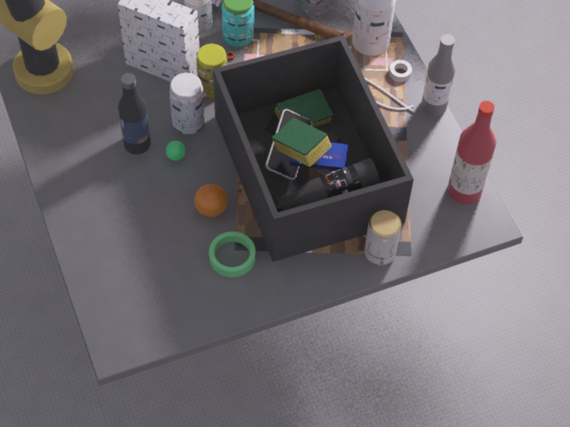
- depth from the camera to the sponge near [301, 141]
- About 2.53 metres
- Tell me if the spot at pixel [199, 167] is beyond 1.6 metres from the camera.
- Yes
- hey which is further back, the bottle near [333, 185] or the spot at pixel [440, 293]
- The spot at pixel [440, 293]
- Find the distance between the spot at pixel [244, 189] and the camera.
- About 2.65 metres
